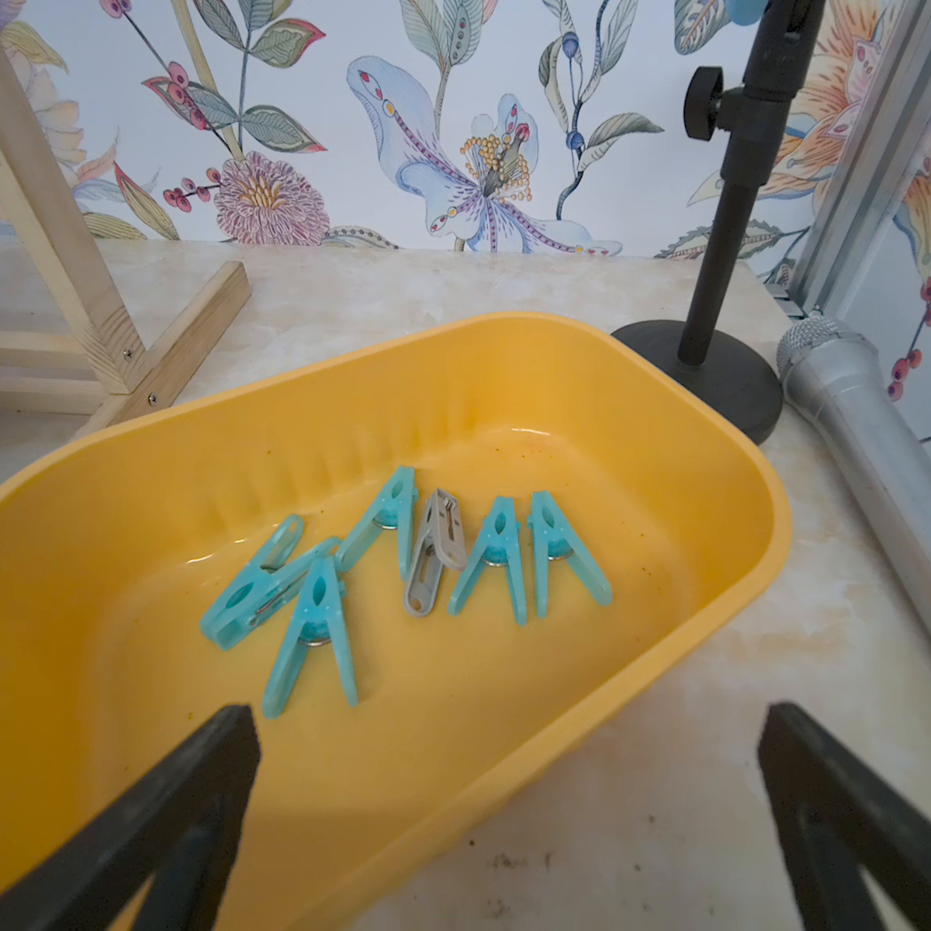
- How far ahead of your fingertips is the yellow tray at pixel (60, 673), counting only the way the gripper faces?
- 5.7 cm forward.
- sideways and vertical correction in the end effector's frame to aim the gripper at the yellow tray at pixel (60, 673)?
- 14.6 cm left; 5.0 cm down.
